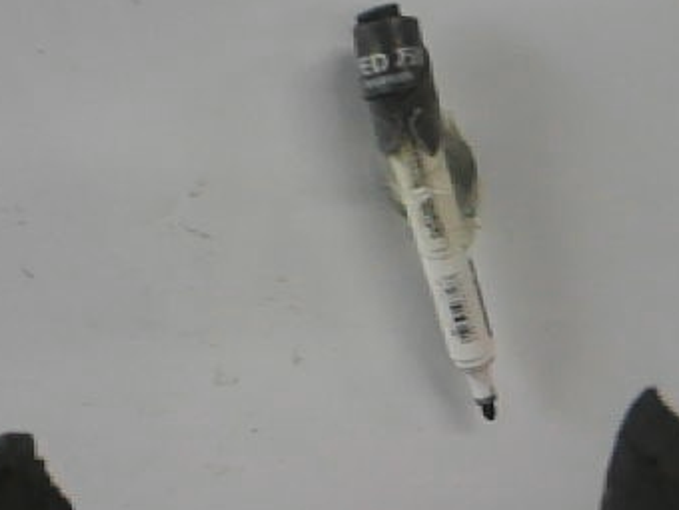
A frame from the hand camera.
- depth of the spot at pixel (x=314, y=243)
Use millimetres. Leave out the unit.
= 316
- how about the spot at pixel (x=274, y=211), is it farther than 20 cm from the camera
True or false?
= True.
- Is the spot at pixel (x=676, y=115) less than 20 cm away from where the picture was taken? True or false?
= False.
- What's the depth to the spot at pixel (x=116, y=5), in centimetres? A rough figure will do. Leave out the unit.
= 30
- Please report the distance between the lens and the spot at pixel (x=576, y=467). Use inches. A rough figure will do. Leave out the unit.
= 13
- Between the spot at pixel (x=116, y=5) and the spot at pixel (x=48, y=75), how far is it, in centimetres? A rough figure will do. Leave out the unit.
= 3
